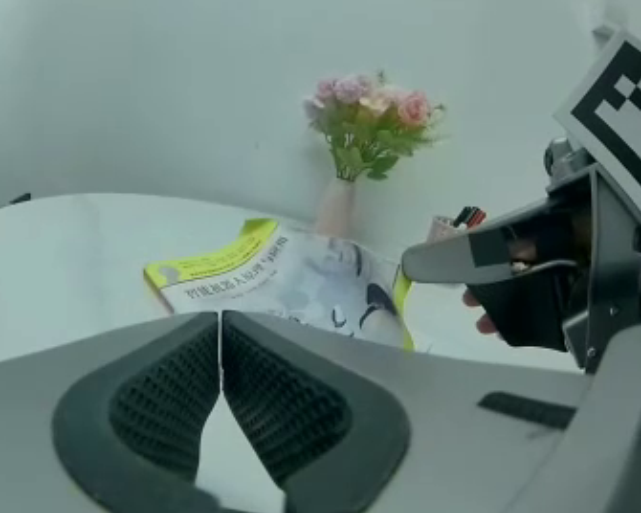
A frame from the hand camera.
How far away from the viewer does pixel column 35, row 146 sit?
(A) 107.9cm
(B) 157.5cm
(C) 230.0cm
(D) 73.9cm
D
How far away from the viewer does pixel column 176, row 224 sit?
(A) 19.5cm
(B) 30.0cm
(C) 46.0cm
C
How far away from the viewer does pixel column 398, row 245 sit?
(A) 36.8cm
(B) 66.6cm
B
